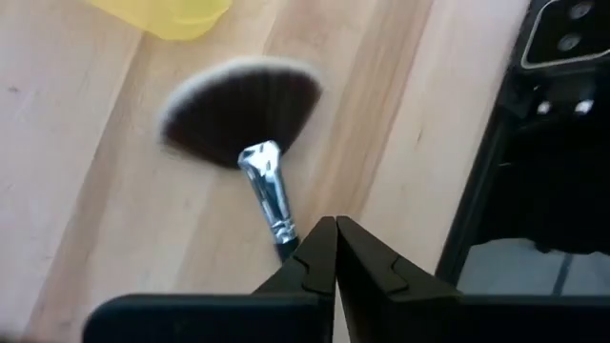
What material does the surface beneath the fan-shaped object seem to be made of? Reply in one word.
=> Wood
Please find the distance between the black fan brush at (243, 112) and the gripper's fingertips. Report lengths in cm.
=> About 6.6 cm
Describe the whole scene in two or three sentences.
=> A fan-shaped brush with dark, pale-tipped bristles and a shiny silver ferrule lies on a light striped wooden surface. Part of a yellow object shows at the top edge, and a black object with a glossy, dark recessed area stands on the right. The black parts of a gripper fill the bottom of the view.
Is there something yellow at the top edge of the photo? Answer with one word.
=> Yes
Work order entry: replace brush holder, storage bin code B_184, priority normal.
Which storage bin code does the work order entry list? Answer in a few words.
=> B_184
